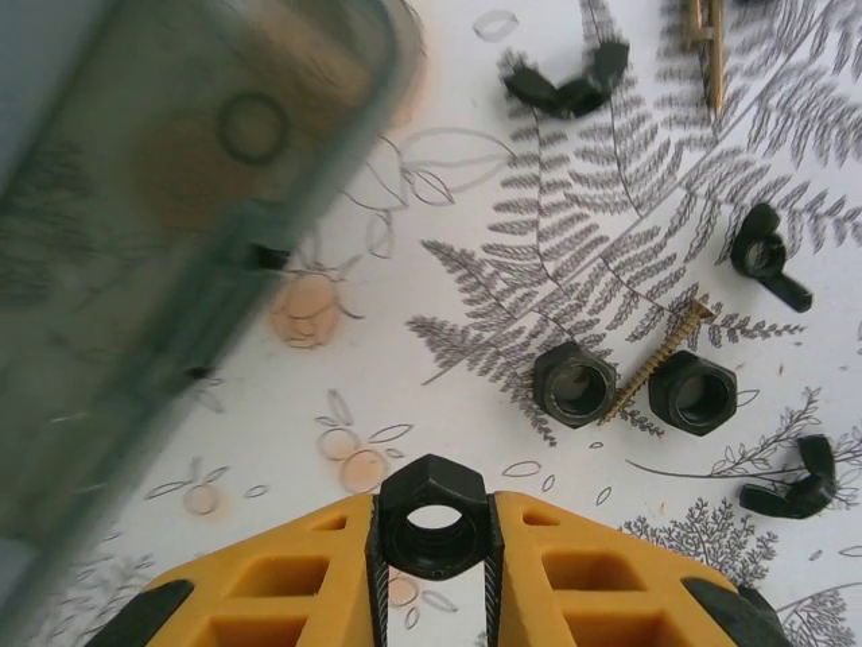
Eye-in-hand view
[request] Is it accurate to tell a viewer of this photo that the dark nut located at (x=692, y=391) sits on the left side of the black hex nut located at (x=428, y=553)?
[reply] no
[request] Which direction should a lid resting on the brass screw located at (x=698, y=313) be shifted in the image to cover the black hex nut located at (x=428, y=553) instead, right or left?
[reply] left
